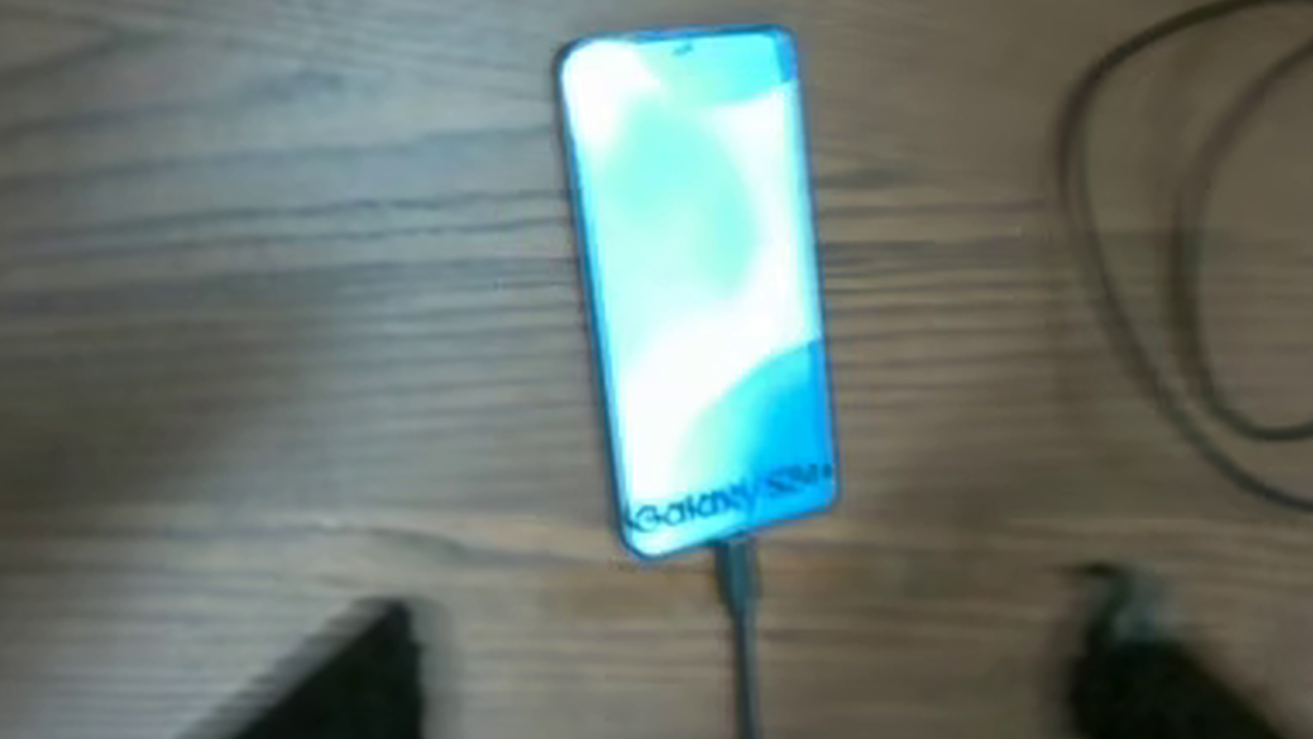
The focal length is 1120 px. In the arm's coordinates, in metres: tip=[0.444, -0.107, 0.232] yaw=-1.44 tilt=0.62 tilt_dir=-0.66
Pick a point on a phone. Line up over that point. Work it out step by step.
Phone: at (682, 97)
Spot straight below the gripper: (323, 350)
Offset right in the picture ≈ 0.101 m
Offset up in the picture ≈ 0.072 m
Picture right, in the arm's axes = (cos(yaw), sin(yaw)) = (cos(-1.44), sin(-1.44)) = (0.130, -0.991)
Picture up, in the arm's axes = (-sin(yaw), cos(yaw)) = (0.991, 0.130)
Move = offset right × picture right + offset up × picture up = 0.101 × (0.130, -0.991) + 0.072 × (0.991, 0.130) = (0.084, -0.091) m
New position = tip + move = (0.444, -0.107) + (0.084, -0.091) = (0.528, -0.198) m
Distance to move = √(0.084² + (-0.091)²) = 0.124 m
Lined up to begin with (within 0.02 m)? 0.124 ≥ 0.02, so no
